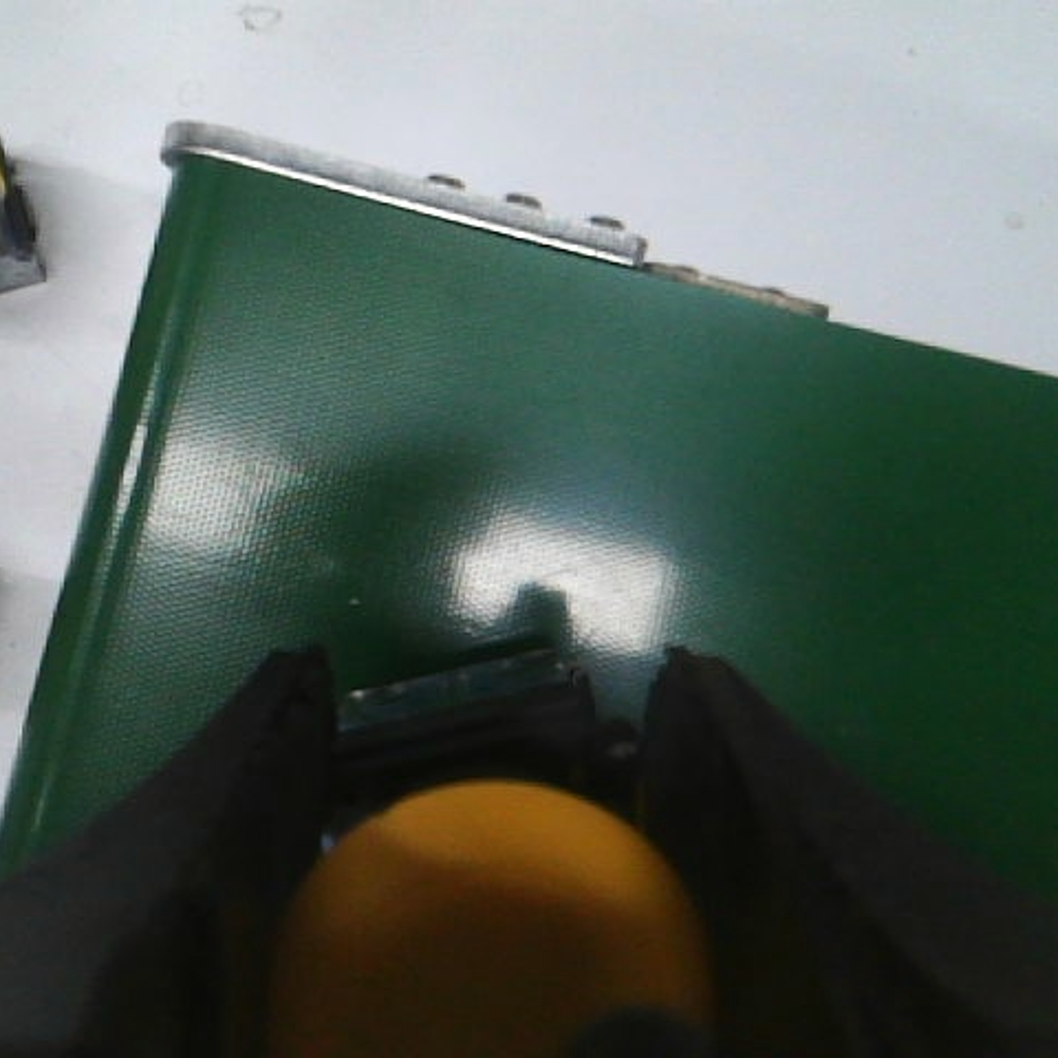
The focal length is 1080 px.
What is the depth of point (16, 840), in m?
0.17
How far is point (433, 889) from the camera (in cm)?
9.7
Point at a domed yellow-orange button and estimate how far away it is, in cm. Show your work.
Location: (486, 915)
Edge pixels: (285, 920), (697, 920)
Apparent span = 697 - 285 = 412 px
Real span ~ 3.8 cm
Depth = focal length * real span / apparent span = 1080 * 3.8 / 412 = 10.0 cm
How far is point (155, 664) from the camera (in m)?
0.17
